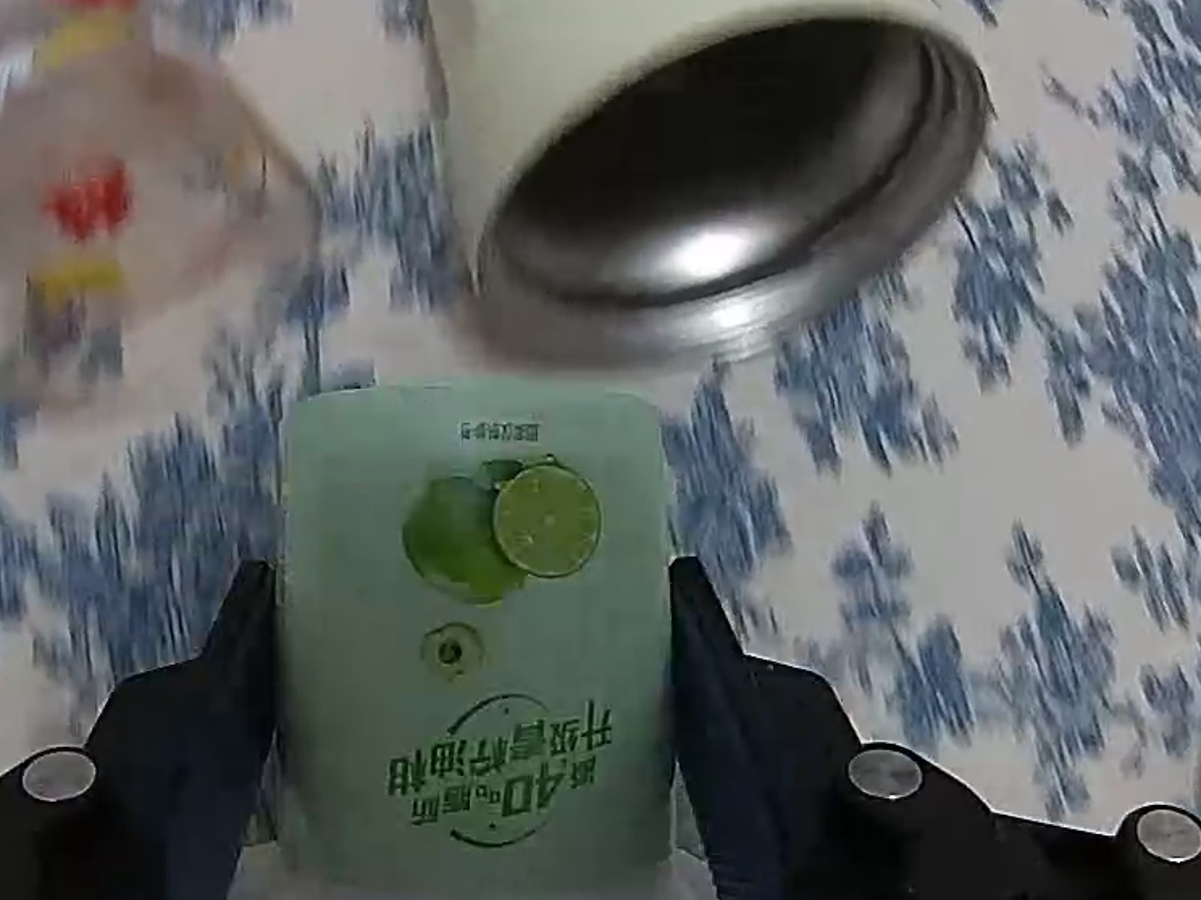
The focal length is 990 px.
Q1. Depth reading at the small green cup (cm)?
A1. 9.5

Q2. What does the small green cup measure across (cm)?
A2. 4.1

